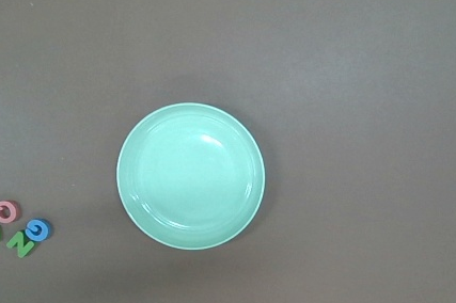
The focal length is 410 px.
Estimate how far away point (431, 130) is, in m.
0.57
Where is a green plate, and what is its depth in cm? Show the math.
Position in the image: (190, 174)
Opposite edges: (116, 176), (265, 176)
Apparent size = 265 - 116 = 149 px
True size: about 19.8 cm
Depth = focal length * true size / apparent size = 410 * 19.8 / 149 = 54.5 cm
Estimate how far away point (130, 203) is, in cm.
56.1
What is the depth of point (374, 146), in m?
0.58
